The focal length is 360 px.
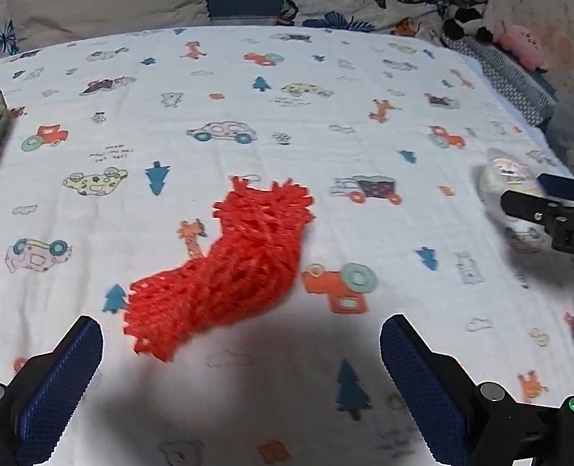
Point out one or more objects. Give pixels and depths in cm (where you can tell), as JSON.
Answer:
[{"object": "cup", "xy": [503, 176], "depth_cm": 27.1}, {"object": "crumpled red mesh net", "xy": [225, 251]}]

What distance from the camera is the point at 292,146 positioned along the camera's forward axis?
0.28 m

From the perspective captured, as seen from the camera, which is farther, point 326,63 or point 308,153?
point 326,63

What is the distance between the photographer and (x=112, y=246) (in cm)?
19.9

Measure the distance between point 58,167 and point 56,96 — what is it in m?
0.12

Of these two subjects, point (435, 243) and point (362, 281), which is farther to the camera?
point (435, 243)

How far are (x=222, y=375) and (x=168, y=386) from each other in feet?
0.09

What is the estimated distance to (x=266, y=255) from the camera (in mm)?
157

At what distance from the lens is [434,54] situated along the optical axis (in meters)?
0.48

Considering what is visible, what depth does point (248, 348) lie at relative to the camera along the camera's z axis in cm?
17.4

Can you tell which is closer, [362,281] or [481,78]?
[362,281]

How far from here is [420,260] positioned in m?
0.23

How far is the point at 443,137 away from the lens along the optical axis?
1.064ft

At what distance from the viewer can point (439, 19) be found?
1058 millimetres

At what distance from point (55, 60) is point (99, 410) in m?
0.41

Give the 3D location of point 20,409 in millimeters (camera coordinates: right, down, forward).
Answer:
(-57, 41, 56)

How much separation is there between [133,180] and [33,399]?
0.20m

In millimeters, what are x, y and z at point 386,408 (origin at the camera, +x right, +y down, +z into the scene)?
(53, 90, 164)
